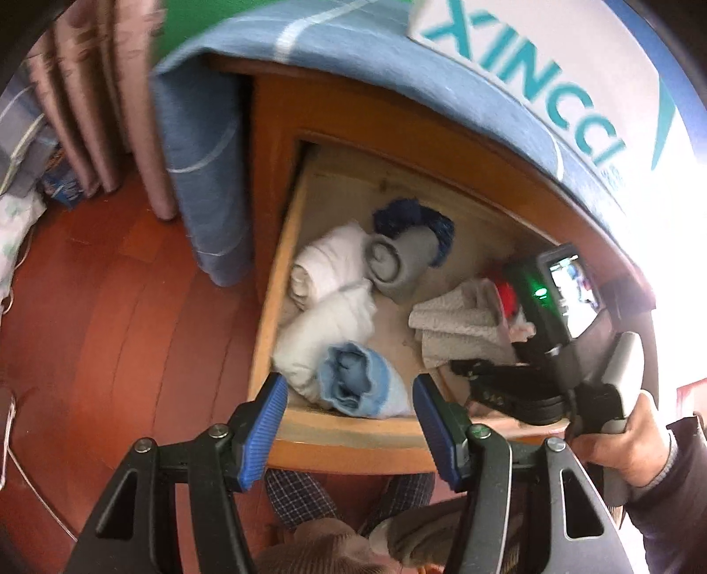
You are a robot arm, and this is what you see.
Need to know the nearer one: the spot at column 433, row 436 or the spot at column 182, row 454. The spot at column 182, row 454
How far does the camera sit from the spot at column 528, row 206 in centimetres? Approximately 19.1 centimeters
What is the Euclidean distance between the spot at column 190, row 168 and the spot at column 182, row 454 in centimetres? Approximately 15.0 centimeters
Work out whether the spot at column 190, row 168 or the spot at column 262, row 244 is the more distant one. The spot at column 262, row 244
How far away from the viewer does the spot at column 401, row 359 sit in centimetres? Approximately 28.6 centimeters
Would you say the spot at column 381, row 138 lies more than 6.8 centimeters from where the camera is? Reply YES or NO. YES
